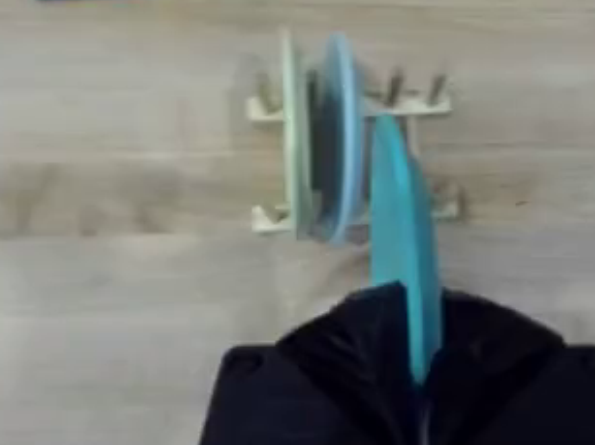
Distance of the blue plate at (340, 130) relative to point (117, 327)? -> 19.5 cm.
Kindly provide the distance between point (489, 14) and the cream plate at (295, 132). -> 20.5 cm.
Estimate how far from the lens the blue plate at (340, 130) is. -> 35.6 cm.
